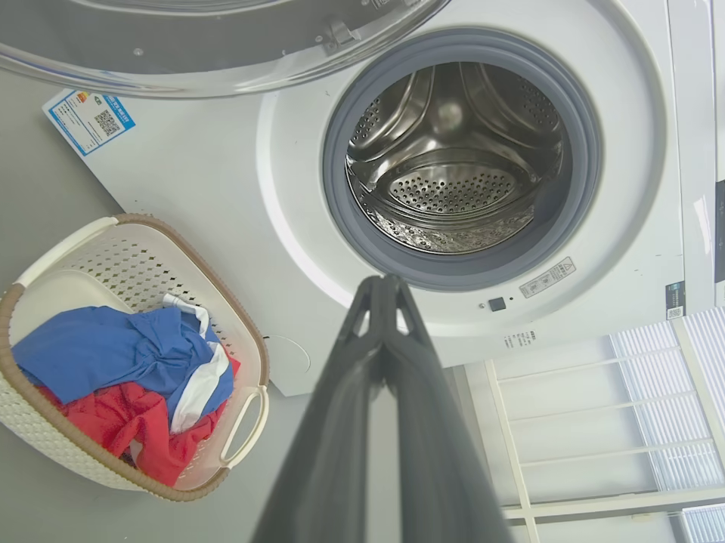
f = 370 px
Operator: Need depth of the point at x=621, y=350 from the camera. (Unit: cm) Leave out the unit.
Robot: 154.4
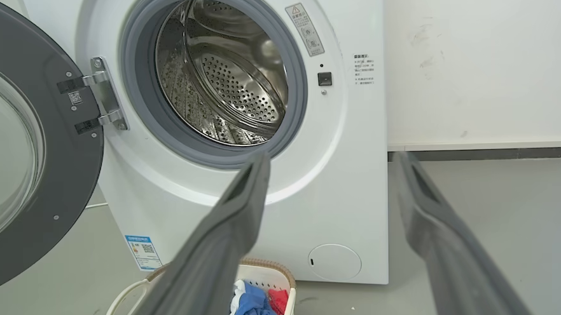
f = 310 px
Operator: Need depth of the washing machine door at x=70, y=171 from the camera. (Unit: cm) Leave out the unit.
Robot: 59.1
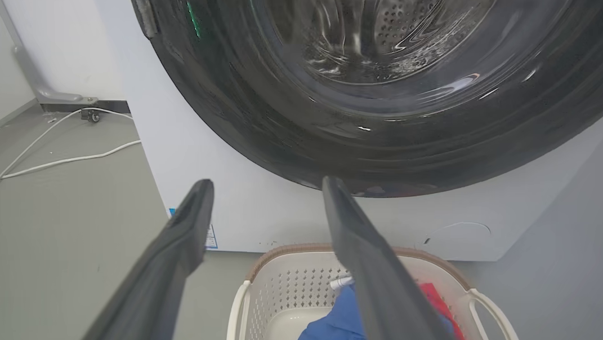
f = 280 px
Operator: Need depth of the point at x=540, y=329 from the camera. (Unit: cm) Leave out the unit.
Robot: 47.6
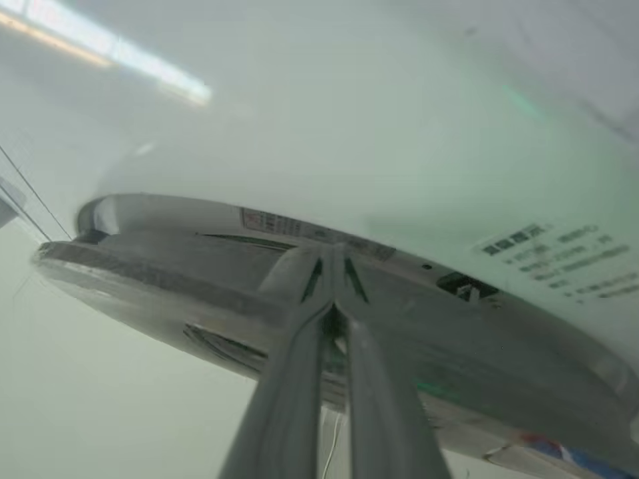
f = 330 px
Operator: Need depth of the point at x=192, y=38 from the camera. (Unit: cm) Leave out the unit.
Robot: 7.0
